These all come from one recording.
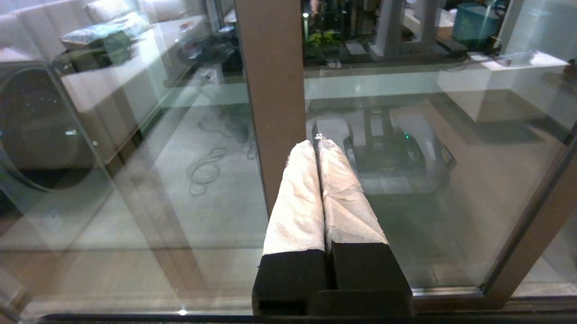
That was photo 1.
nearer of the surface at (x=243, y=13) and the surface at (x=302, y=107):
the surface at (x=243, y=13)
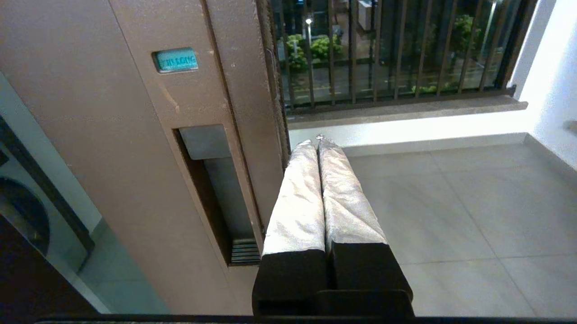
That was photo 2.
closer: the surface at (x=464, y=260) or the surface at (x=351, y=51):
the surface at (x=464, y=260)
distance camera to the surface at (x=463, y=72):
170 centimeters
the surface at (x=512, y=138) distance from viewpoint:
174 centimeters
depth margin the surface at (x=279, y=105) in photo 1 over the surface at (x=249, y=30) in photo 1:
7 centimeters
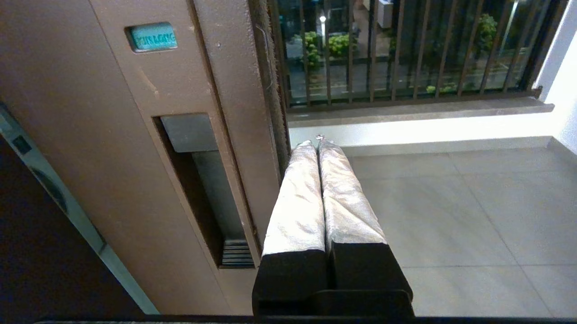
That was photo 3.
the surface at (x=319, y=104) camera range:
188 centimeters
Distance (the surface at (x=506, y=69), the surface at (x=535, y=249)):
102 centimeters
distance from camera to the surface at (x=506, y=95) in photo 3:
170 centimeters
